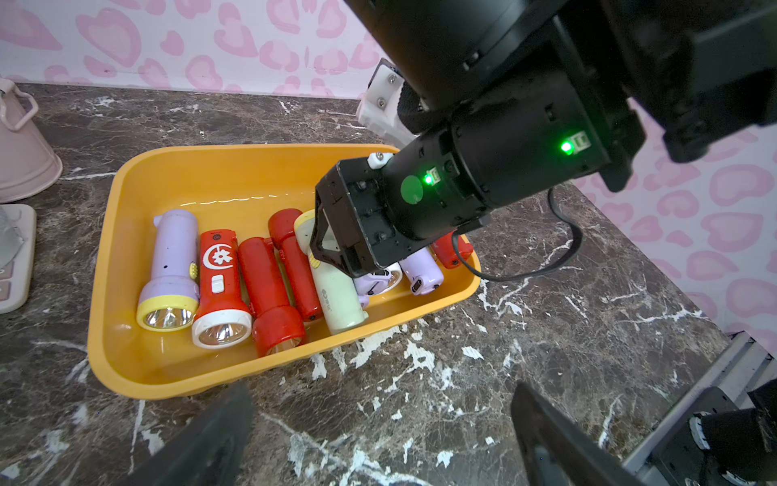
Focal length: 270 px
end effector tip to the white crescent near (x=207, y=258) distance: 25.2 centimeters
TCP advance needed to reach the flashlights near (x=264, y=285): 16.1 centimeters
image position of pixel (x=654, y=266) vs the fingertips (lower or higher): Higher
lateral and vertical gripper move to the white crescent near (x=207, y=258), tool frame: Left 17.4 centimeters / down 5.0 centimeters
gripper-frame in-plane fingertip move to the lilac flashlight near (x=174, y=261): Left 19.6 centimeters / down 4.5 centimeters
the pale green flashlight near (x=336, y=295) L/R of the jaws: Left
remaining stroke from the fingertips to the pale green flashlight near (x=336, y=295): 14.2 centimeters
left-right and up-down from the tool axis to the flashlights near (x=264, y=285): Left 11.5 centimeters / down 7.1 centimeters
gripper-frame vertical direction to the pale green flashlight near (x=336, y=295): Down
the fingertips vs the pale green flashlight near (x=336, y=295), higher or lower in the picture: Lower
